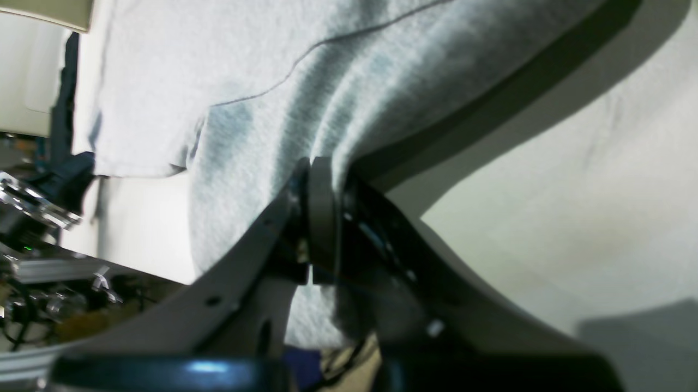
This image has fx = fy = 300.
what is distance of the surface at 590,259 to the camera 0.069 m.
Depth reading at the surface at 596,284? 0.068 m.
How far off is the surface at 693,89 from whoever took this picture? 0.059 m.
